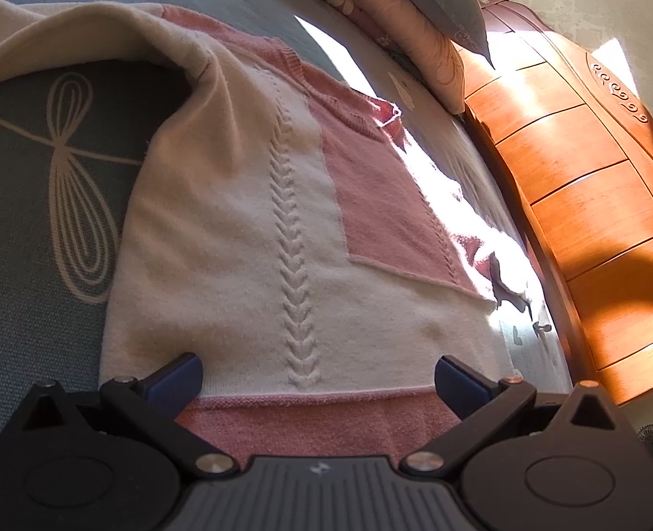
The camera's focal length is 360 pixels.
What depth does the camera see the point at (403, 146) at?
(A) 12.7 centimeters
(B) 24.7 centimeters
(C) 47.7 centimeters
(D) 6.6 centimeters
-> C
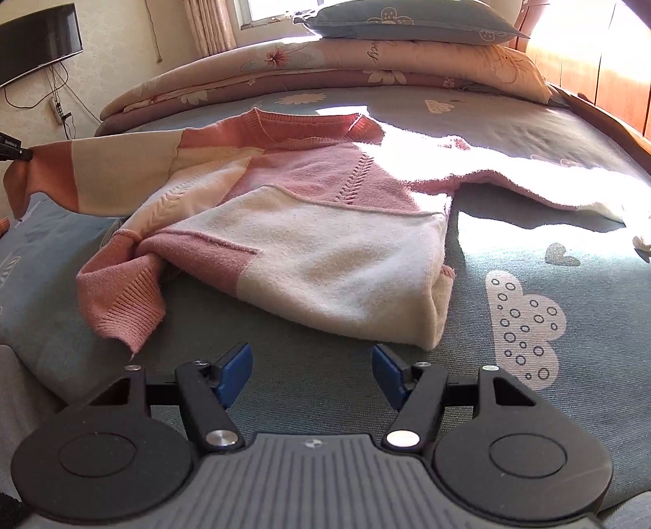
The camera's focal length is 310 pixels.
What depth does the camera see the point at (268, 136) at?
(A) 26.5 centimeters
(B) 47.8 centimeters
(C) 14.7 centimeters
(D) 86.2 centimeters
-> B
